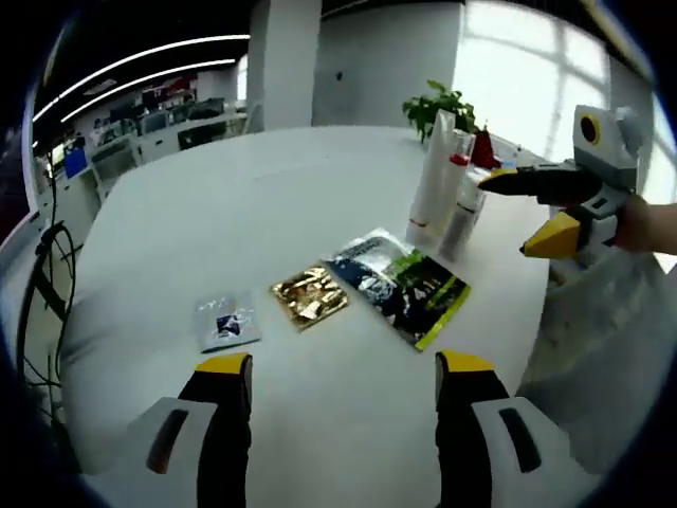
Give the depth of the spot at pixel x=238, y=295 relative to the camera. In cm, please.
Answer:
That's 21.9cm.
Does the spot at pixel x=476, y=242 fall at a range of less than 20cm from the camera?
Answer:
no
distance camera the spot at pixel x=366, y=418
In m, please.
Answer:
About 0.139m from the camera.
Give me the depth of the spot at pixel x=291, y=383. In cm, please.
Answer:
It's roughly 15.7cm from the lens.
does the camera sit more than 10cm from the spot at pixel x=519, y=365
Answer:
yes
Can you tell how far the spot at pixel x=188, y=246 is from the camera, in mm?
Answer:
That's 269mm.
